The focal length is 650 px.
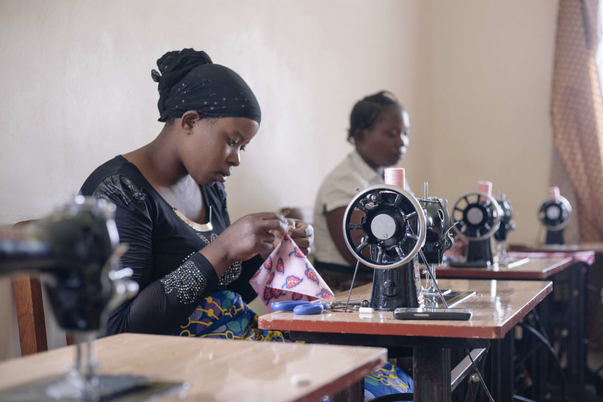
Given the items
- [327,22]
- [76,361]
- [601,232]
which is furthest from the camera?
[601,232]

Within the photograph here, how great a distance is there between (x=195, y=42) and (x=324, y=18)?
1.35 meters

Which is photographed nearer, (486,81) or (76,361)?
(76,361)

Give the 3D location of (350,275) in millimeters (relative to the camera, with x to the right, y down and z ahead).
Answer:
(226, 341, 2955)

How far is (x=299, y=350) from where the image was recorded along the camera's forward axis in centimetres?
102

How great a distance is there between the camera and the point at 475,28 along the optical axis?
534 centimetres

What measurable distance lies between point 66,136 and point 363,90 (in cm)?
269

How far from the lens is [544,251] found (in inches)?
150

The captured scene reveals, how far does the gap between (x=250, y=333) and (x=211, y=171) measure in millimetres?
489

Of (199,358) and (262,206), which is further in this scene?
(262,206)

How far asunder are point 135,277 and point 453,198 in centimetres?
414

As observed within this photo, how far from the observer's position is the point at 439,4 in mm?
5488

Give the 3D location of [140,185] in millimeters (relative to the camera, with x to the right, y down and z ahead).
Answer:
(-444, -43, 1776)

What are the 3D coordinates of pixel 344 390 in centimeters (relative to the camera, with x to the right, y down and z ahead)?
(10, 44, 149)

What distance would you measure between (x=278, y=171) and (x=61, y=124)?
150 centimetres

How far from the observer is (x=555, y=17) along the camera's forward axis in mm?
5004

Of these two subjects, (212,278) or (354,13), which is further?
(354,13)

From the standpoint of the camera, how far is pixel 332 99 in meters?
3.94

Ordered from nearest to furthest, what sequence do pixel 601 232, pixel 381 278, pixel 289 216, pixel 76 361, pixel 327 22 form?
pixel 76 361 < pixel 381 278 < pixel 289 216 < pixel 327 22 < pixel 601 232

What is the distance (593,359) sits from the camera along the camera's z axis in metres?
4.59

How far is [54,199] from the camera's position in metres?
1.93

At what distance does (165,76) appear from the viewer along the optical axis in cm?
196

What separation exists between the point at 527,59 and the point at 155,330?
435 cm
